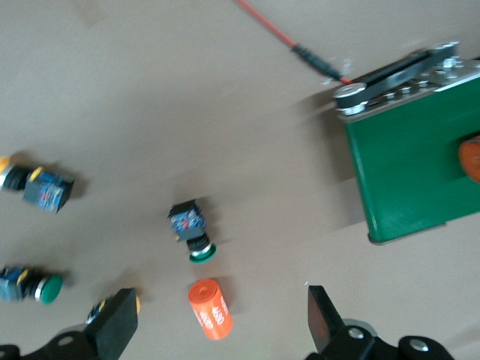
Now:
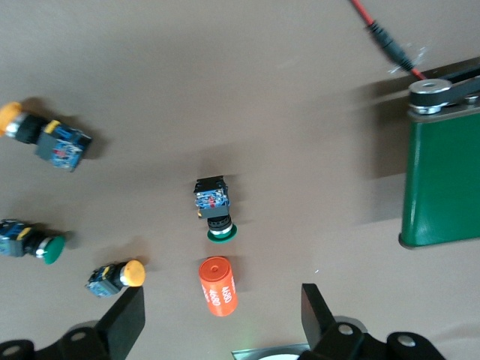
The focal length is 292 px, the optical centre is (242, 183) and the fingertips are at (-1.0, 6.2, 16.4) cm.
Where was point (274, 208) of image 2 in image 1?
[249, 224]
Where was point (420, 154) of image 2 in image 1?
[359, 151]
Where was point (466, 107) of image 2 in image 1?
[387, 103]
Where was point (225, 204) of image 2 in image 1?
[199, 224]
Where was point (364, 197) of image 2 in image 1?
[333, 202]
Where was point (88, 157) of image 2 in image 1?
[72, 197]
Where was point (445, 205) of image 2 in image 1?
[399, 197]
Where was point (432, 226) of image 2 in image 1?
[393, 219]
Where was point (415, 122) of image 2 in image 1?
[345, 123]
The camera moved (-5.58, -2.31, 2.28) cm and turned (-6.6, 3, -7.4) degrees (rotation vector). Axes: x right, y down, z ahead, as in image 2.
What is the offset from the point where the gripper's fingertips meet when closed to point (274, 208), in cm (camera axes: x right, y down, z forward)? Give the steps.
Same point in image 1: (249, 224)
Lens distortion: small
With the camera's turn undone = (249, 224) rotated by (6.6, -3, 7.4) degrees = (231, 190)
Shift in x = 231 - 274 = -43 px
Pixels from centre = 231 - 242 = -11 px
Depth = (focal length * move right - pixels from centre * move ahead) / shift = (292 * (-5.58) - (-11) * 2.28) / (-43) = (-1629.36 - (-25.08)) / (-43) = -1604.28 / (-43) = 37.3 cm
Right of the camera = (x - centre x) * depth / focal length = (274 - 242) * 37.3 / 292 = 4.1 cm
Down from the camera = (y - centre y) * depth / focal length = (208 - 183) * 37.3 / 292 = 3.2 cm
From the fingertips = (right, down, depth) - fingertips = (4.1, 3.2, 37.3) - (-1.0, 6.2, 16.4) = (5.1, -3.0, 20.9) cm
Between the fingers? no
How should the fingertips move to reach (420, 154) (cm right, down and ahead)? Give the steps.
Same point in image 1: (359, 151)
Lens distortion: small
With the camera's turn undone = (359, 151) rotated by (6.6, -3, 7.4) degrees = (349, 132)
Shift in x = 349 - 420 = -71 px
Pixels from centre = 349 - 242 = 107 px
Depth = (focal length * move right - pixels from centre * move ahead) / shift = (292 * (-5.58) - 107 * 2.28) / (-71) = (-1629.36 - 243.96) / (-71) = -1873.32 / (-71) = 26.4 cm
Right of the camera ~ 16.3 cm
Down from the camera ~ -2.6 cm
From the fingertips = (right, down, depth) - fingertips = (16.3, -2.6, 26.4) - (-1.0, 6.2, 16.4) = (17.3, -8.8, 10.0) cm
Between the fingers? no
